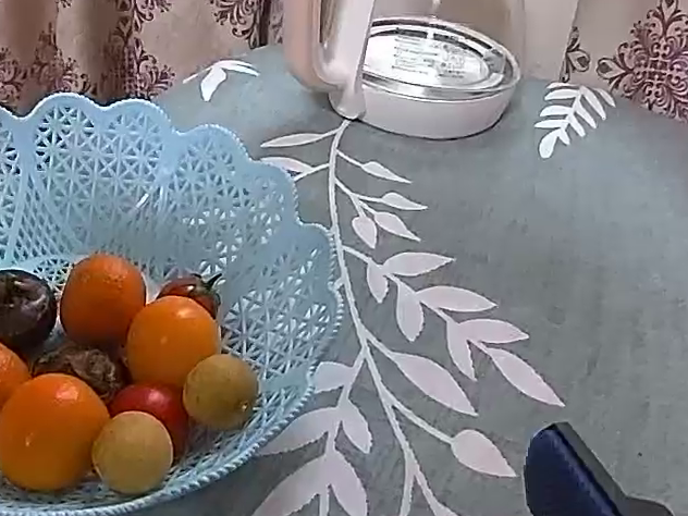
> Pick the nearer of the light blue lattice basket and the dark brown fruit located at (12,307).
The dark brown fruit
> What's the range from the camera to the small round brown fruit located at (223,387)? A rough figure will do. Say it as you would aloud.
Twenty-three centimetres
